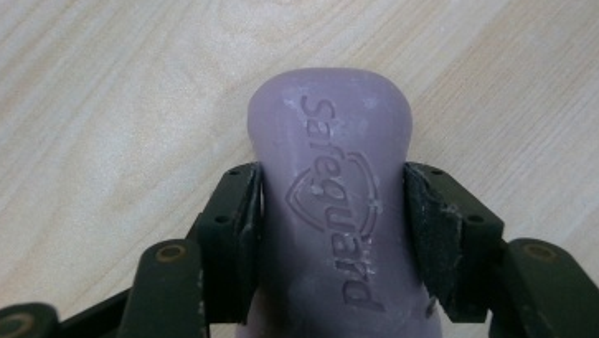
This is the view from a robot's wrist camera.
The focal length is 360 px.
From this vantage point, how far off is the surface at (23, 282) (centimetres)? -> roughly 13.1 centimetres
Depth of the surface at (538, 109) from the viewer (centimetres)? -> roughly 13.3 centimetres
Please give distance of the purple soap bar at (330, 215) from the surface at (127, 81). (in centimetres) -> roughly 9.1 centimetres
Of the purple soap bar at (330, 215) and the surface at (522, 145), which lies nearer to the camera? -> the purple soap bar at (330, 215)
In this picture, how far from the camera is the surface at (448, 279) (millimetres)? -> roughly 74 millimetres
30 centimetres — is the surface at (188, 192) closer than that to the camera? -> yes
